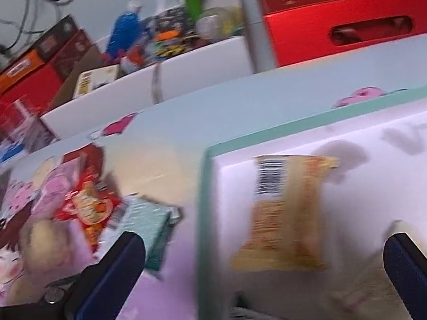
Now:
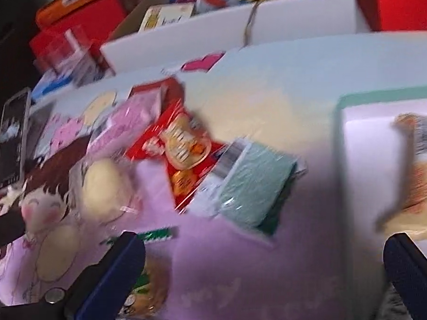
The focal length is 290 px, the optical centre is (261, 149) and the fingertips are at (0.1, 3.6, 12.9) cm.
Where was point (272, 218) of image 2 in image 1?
[155, 258]
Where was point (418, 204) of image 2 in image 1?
[252, 241]
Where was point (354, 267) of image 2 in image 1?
[214, 296]
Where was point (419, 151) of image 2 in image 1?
[258, 192]
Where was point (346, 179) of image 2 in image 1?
[215, 221]
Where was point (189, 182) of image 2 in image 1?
[99, 234]
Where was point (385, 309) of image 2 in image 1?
out of view
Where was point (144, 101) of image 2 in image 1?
[66, 170]
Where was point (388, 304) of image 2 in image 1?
out of view
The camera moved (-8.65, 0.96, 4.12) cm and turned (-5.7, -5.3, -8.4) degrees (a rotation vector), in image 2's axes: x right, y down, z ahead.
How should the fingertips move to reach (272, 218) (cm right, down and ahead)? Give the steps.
Match in image 1: (155, 258)
Lens distortion: too large to triangulate
Estimated depth ≈ 19.0 cm
Right of the camera = (x − centre x) × depth ÷ focal length = (272 − 261) × 19.0 ÷ 290 = 0.7 cm
Down from the camera = (y − centre y) × depth ÷ focal length = (218 − 149) × 19.0 ÷ 290 = 4.5 cm
From the fingertips = (right, down, depth) − fingertips = (0.7, 4.5, 19.0) − (0.1, 3.6, 12.9) = (0.6, 0.9, 6.1) cm
Between the fingers? no
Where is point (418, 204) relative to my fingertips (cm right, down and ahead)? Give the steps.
Match in image 1: (252, 241)
Lens distortion: too large to triangulate
Estimated depth ≈ 14.6 cm
Right of the camera ≈ 9.0 cm
Down from the camera ≈ 3.1 cm
From the fingertips = (right, down, depth) − fingertips = (9.0, 3.1, 14.6) − (0.1, 3.6, 12.9) = (8.9, -0.5, 1.7) cm
Between the fingers? no
